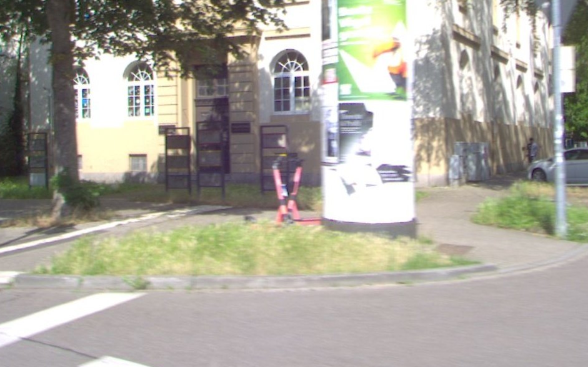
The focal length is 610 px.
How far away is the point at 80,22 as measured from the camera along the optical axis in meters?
15.2

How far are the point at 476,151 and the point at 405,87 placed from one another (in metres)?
14.7

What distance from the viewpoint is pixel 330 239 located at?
7.52m

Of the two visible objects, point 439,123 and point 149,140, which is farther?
point 149,140

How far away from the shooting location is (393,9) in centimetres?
873

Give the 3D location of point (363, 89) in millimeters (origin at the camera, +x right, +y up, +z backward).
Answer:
(1003, 1305, -8748)

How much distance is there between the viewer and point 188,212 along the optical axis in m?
13.1

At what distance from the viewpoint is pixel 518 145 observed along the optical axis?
31329mm

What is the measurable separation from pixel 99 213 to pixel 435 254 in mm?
7041

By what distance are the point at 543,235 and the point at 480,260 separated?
313 centimetres

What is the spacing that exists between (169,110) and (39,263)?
54.5 ft

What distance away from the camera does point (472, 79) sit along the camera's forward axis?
79.6ft

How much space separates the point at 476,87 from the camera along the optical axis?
24.8 metres

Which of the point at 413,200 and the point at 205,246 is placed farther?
the point at 413,200

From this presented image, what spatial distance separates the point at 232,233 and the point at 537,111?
33.0 meters

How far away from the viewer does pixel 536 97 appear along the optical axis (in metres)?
36.7

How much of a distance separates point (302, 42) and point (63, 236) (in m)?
14.1

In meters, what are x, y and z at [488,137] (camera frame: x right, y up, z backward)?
(8.32, 1.92, -25.90)

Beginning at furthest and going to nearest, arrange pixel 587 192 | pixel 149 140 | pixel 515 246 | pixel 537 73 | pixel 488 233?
pixel 537 73 > pixel 149 140 > pixel 587 192 > pixel 488 233 > pixel 515 246

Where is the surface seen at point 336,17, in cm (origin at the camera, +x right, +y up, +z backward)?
(63, 234, -886)

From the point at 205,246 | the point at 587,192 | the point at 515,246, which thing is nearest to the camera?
the point at 205,246

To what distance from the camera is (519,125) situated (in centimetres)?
3215

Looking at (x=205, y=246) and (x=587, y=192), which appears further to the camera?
(x=587, y=192)
